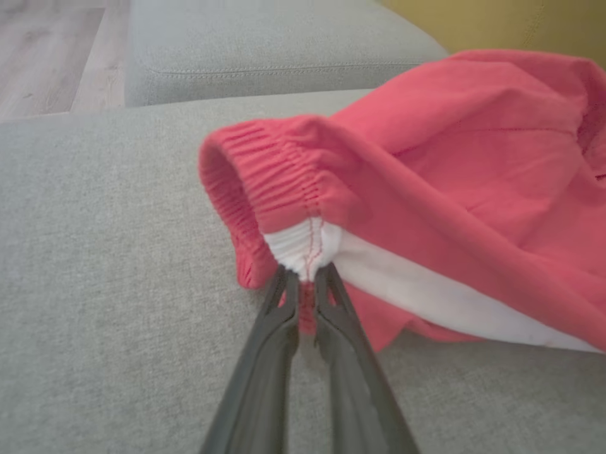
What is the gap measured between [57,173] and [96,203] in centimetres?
4.9

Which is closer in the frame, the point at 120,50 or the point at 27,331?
the point at 27,331

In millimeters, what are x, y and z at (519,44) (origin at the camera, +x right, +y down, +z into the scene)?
(358, -304, 505)

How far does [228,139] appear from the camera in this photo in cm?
9.3

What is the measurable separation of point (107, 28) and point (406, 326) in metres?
1.931

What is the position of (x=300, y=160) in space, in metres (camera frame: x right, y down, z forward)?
(-0.001, -0.020, 0.095)

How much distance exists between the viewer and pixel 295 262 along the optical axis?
94 mm

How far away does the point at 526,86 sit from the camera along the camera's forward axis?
15.0cm

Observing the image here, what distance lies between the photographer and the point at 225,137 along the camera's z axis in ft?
0.307

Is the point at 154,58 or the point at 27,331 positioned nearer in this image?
the point at 27,331

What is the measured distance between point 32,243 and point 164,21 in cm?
46.7

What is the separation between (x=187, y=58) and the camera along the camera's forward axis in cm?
41.7

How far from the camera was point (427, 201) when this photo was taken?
103mm

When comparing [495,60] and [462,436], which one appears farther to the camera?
[495,60]

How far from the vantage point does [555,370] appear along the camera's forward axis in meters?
0.125

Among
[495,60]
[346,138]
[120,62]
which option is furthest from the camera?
[120,62]

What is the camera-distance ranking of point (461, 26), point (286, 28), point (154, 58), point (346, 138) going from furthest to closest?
point (461, 26)
point (286, 28)
point (154, 58)
point (346, 138)

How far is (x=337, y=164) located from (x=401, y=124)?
4.1 cm

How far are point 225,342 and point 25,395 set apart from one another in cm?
7.3

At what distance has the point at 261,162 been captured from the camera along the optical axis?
0.092 metres

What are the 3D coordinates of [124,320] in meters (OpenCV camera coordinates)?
(-0.075, 0.039, 0.127)

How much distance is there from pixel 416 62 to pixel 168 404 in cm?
57.4

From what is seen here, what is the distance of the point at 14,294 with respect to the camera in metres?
0.132
